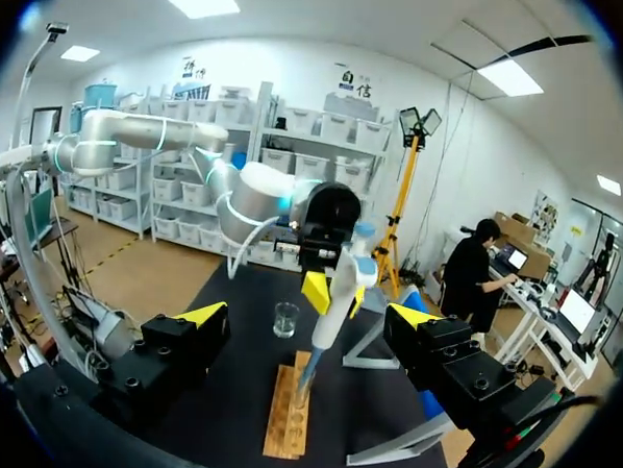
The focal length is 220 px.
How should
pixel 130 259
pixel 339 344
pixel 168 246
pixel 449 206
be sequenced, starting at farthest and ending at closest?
pixel 449 206 > pixel 168 246 > pixel 130 259 > pixel 339 344

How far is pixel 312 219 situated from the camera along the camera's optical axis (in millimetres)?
283

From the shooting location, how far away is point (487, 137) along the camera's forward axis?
2071mm

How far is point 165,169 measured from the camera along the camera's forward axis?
228.8 centimetres

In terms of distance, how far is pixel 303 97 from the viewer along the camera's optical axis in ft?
6.747

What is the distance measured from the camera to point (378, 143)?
1769mm

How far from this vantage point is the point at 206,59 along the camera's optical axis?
183.8 cm

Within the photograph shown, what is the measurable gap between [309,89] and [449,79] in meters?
1.778

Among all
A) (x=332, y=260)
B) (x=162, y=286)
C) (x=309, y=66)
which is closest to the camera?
(x=332, y=260)

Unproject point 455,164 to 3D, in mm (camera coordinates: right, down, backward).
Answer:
(1828, -868, -2245)

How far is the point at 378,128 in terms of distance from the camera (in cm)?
170.2

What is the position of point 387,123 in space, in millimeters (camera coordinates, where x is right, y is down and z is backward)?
(833, -1204, -2095)

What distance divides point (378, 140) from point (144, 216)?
2.763 m

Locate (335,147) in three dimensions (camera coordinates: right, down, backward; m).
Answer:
(0.252, -0.883, -2.124)

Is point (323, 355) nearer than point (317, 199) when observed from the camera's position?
No

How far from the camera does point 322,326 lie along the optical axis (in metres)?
0.212

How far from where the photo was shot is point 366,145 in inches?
70.14

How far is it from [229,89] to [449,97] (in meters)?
2.537

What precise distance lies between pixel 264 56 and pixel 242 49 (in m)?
0.319

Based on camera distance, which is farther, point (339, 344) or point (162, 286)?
point (162, 286)

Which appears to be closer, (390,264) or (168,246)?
(390,264)

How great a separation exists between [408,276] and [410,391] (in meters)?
2.404

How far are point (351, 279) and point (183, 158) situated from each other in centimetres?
225.9
